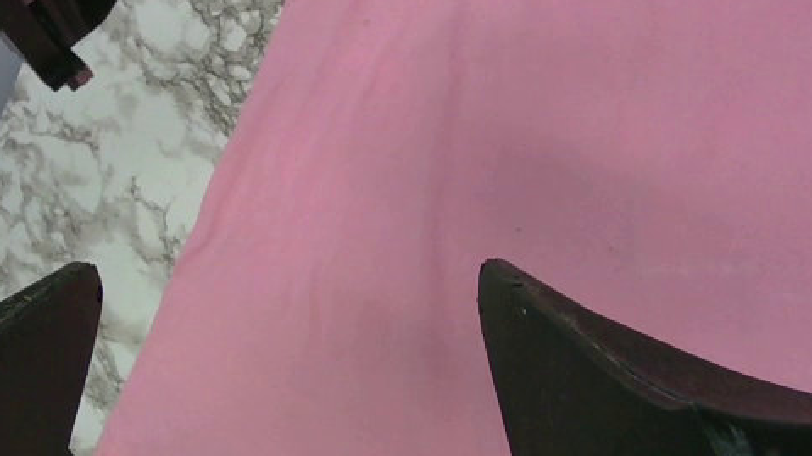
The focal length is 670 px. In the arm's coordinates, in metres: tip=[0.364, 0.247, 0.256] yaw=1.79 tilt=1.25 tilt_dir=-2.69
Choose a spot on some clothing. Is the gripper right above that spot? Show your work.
Clothing: at (558, 56)
Spot straight below the gripper: (567, 342)
Gap right in the picture ≈ 0.015 m
Gap up in the picture ≈ 0.152 m
Picture right, in the arm's axes = (cos(yaw), sin(yaw)) = (cos(1.79), sin(1.79)) = (-0.217, 0.976)
Picture up, in the arm's axes = (-sin(yaw), cos(yaw)) = (-0.976, -0.217)
Move = gap right · picture right + gap up · picture up = 0.015 · (-0.217, 0.976) + 0.152 · (-0.976, -0.217) = (-0.152, -0.018) m
New position = tip + move = (0.364, 0.247) + (-0.152, -0.018) = (0.212, 0.229) m
Length of the move = √((-0.152)² + (-0.018)²) = 0.153 m
Lined up (within 0.02 m)? 0.153 ≥ 0.02, so no
